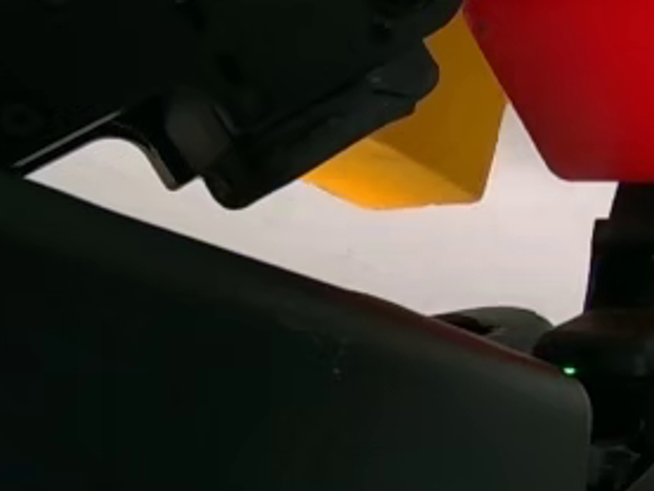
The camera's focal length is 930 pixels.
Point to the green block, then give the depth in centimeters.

not in view

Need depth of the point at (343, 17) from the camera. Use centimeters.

8.8 centimetres

